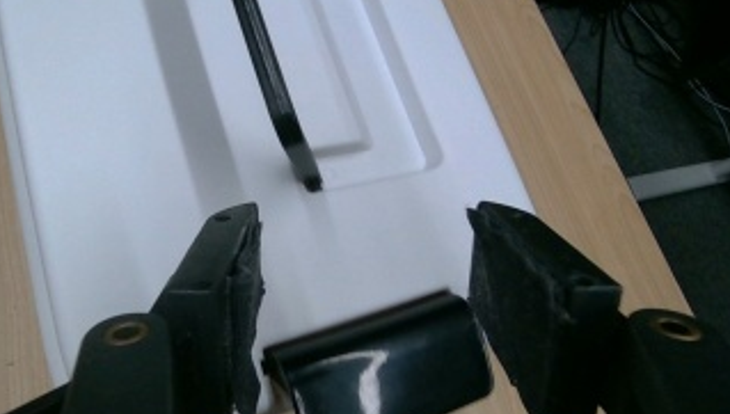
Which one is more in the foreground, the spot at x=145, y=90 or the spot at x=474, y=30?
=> The spot at x=145, y=90.
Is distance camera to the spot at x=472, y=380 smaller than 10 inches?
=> yep
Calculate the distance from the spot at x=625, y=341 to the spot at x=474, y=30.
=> About 16.1 inches.
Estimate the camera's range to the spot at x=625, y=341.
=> Estimated at 2.8 inches.
